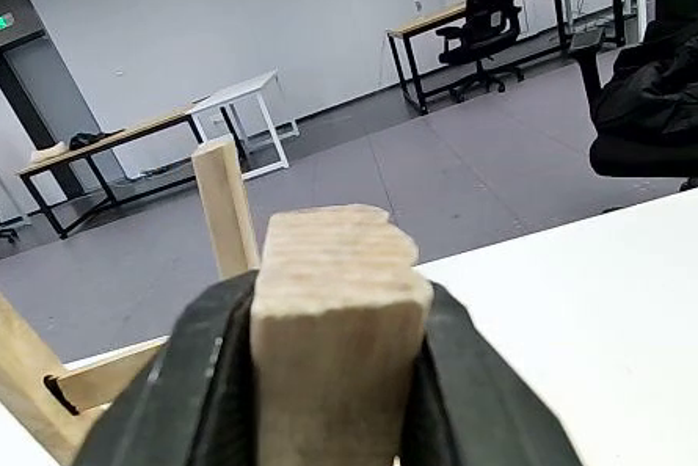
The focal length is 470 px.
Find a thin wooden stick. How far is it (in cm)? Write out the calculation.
Position in the image: (339, 309)
Opposite edges: (258, 386), (408, 386)
Span in the image = 408 - 258 = 150 px
True span: about 2.2 cm
Depth = focal length * true span / span in the image = 470 * 2.2 / 150 = 6.9 cm
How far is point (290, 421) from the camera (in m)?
0.07
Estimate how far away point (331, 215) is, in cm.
9.6
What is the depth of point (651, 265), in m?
0.37
